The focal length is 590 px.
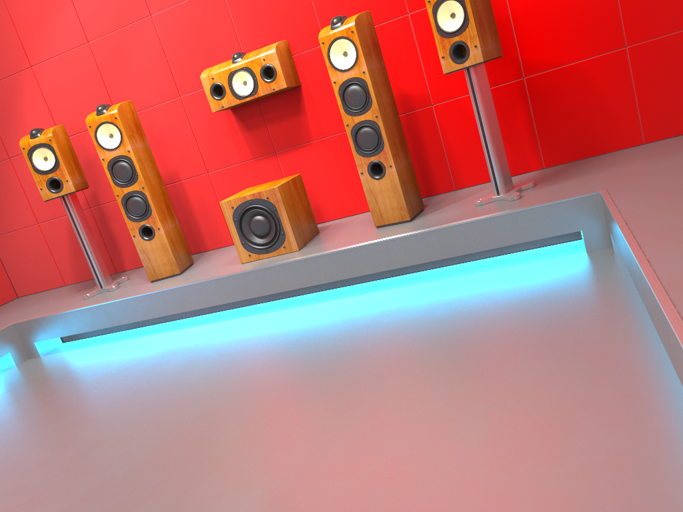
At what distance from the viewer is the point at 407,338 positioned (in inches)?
88.7

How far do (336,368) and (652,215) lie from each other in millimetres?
1213

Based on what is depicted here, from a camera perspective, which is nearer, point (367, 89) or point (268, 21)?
point (367, 89)

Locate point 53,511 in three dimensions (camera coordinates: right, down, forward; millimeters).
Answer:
(-882, 784, 1812)

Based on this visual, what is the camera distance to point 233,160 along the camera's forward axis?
148 inches

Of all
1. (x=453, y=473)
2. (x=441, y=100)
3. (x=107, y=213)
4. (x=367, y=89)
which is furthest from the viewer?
(x=107, y=213)

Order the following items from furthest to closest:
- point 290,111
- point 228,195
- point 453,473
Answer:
point 228,195 > point 290,111 > point 453,473

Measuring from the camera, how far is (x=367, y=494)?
1436 millimetres

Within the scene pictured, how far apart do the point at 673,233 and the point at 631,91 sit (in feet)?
5.05

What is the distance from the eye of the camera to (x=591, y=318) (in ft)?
6.41

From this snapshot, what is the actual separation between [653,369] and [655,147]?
174cm

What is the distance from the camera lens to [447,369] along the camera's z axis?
192cm

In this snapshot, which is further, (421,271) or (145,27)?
(145,27)

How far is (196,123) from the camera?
12.3 ft

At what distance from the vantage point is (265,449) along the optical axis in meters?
1.79

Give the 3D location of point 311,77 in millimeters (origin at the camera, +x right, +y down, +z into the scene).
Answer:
(-177, -1043, 3443)

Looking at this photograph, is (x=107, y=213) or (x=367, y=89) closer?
(x=367, y=89)

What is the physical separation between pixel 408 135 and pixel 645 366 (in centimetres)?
210

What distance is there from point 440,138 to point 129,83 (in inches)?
79.5

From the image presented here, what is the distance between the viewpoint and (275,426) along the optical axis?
1.91 metres

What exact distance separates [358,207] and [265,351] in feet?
4.37

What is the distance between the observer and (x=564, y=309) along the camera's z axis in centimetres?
208

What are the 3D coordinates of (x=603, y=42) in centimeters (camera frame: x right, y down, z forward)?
(132, -107, 297)
